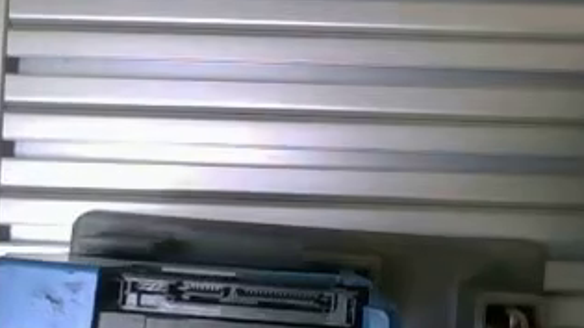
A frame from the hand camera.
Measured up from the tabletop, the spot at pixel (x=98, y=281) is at 16.1cm.
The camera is 34.4cm above the tabletop.
